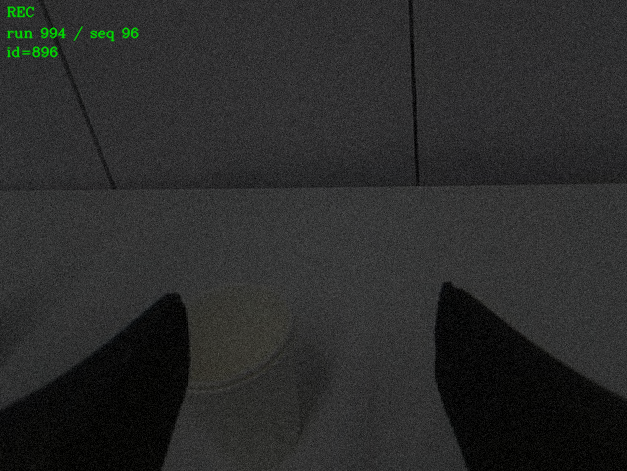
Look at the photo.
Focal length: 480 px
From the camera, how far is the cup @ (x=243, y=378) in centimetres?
Approx. 23.1 centimetres

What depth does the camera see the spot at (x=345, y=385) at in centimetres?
Approx. 32.3 centimetres

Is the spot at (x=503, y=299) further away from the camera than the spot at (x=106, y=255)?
No

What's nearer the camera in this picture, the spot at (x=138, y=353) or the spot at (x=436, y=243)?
The spot at (x=138, y=353)

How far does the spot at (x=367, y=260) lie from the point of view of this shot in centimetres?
Approx. 43.5 centimetres

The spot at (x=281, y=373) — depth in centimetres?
Approx. 25.0 centimetres

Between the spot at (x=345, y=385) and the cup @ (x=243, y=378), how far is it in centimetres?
Approx. 11.3 centimetres

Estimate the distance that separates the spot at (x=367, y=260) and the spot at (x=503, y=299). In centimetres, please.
Approx. 11.9 centimetres

